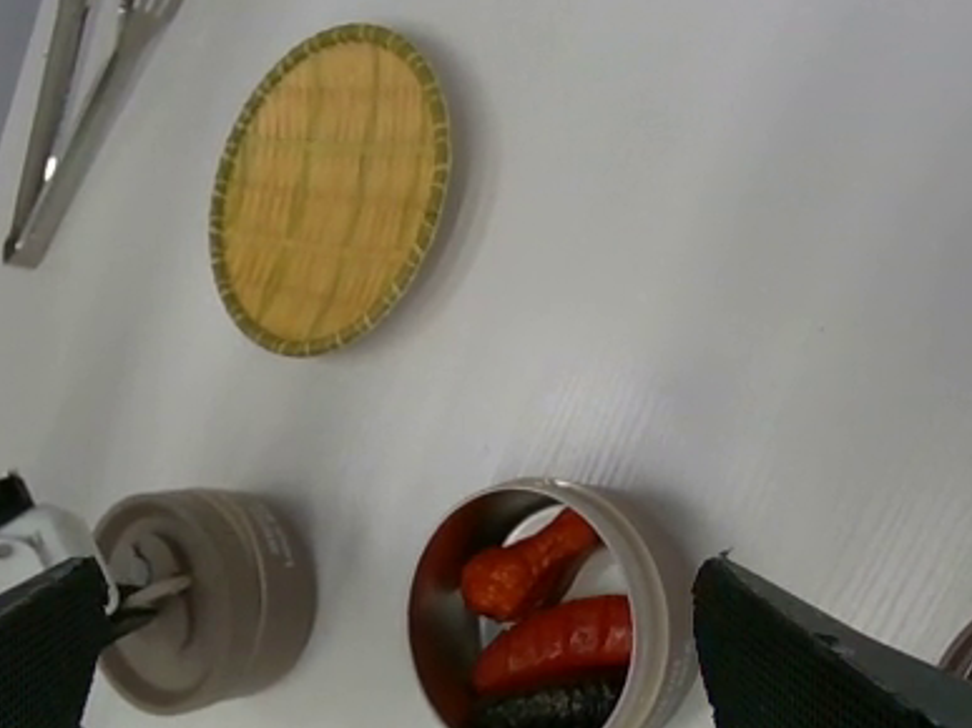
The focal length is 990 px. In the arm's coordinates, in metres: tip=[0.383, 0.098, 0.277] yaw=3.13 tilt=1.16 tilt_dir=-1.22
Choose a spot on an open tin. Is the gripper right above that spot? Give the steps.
Open tin: at (626, 515)
Where the gripper would land: (858, 589)
Gap right in the picture ≈ -0.074 m
Gap up in the picture ≈ 0.028 m
Picture right, in the arm's axes = (cos(yaw), sin(yaw)) = (cos(3.13), sin(3.13)) = (-1.000, 0.012)
Picture up, in the arm's axes = (-sin(yaw), cos(yaw)) = (-0.012, -1.000)
Move = gap right · picture right + gap up · picture up = -0.074 · (-1.000, 0.012) + 0.028 · (-0.012, -1.000) = (0.074, -0.029) m
New position = tip + move = (0.383, 0.098) + (0.074, -0.029) = (0.457, 0.069) m
Distance to move = √(0.074² + (-0.029)²) = 0.079 m
Lined up (within 0.02 m)? 0.079 ≥ 0.02, so no
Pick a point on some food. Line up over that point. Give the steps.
Food: at (548, 643)
Where the gripper would land: (858, 589)
Gap right in the picture ≈ -0.112 m
Gap up in the picture ≈ -0.021 m
Picture right, in the arm's axes = (cos(yaw), sin(yaw)) = (cos(3.13), sin(3.13)) = (-1.000, 0.012)
Picture up, in the arm's axes = (-sin(yaw), cos(yaw)) = (-0.012, -1.000)
Move = gap right · picture right + gap up · picture up = -0.112 · (-1.000, 0.012) + (-0.021) · (-0.012, -1.000) = (0.112, 0.020) m
New position = tip + move = (0.383, 0.098) + (0.112, 0.020) = (0.495, 0.118) m
Distance to move = √(0.112² + 0.020²) = 0.114 m
Already lined up (within 0.02 m)? 0.114 ≥ 0.02, so no
